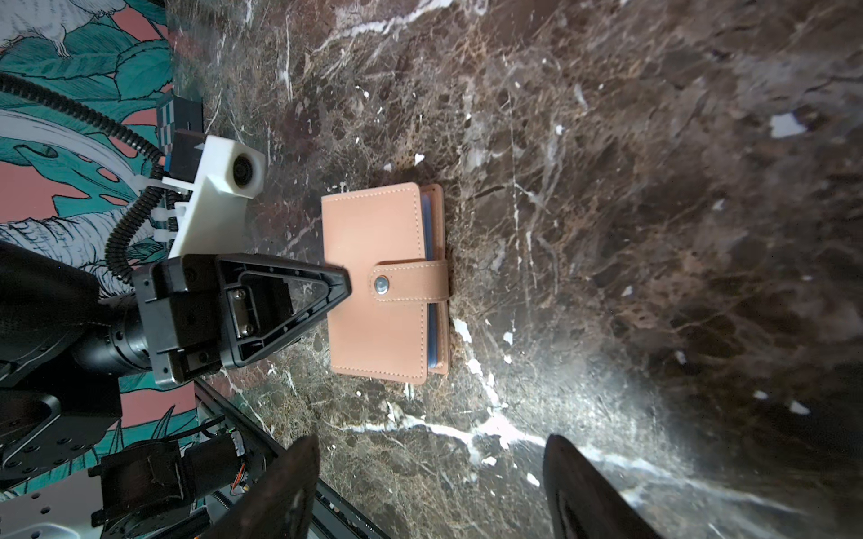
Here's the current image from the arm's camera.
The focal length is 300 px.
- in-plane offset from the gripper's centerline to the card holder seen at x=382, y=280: Left 2.8 centimeters, then up 0.7 centimeters.
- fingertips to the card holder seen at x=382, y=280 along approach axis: 9.5 centimeters.
